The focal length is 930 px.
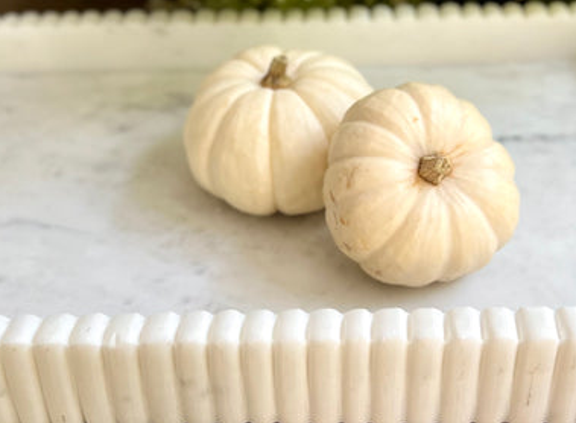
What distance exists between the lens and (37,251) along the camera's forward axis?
0.65 m

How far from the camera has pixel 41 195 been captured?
0.71 meters

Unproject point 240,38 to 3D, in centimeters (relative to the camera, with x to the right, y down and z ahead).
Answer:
(-4, -16, 83)

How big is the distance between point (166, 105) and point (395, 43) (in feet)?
0.70

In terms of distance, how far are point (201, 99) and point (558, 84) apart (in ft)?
1.06

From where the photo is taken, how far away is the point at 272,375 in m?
0.53

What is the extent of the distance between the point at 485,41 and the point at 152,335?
1.49 ft

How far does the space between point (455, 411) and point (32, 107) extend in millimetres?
471

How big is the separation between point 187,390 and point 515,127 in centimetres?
37

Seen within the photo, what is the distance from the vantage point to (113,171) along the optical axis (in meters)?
0.73

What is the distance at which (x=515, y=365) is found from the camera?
52cm

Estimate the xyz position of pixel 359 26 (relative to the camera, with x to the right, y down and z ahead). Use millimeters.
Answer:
(63, -164, 818)

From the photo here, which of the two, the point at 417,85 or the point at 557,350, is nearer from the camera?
the point at 557,350

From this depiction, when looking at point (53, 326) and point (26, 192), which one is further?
point (26, 192)

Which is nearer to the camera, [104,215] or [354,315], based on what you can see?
[354,315]

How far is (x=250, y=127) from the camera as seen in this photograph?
64cm

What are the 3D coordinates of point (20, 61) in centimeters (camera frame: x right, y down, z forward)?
(-25, -14, 86)

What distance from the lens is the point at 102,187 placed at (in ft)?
2.33

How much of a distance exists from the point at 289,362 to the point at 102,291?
0.51 ft

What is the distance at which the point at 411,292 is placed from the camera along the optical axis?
1.96 ft

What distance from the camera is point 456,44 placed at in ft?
2.72
